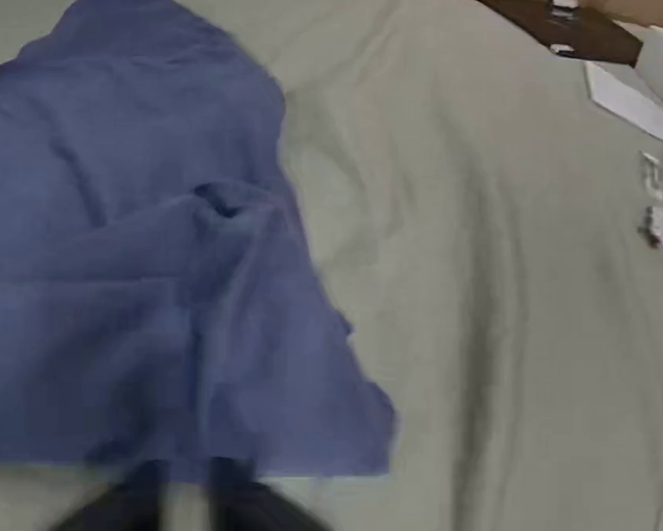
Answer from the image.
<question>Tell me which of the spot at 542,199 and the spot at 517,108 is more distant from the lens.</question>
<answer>The spot at 517,108.</answer>
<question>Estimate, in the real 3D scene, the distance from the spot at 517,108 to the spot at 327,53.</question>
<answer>16.4 centimeters.</answer>
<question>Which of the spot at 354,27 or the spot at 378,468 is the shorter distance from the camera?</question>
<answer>The spot at 378,468.</answer>
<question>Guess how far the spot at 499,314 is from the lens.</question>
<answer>21.9 centimeters.</answer>
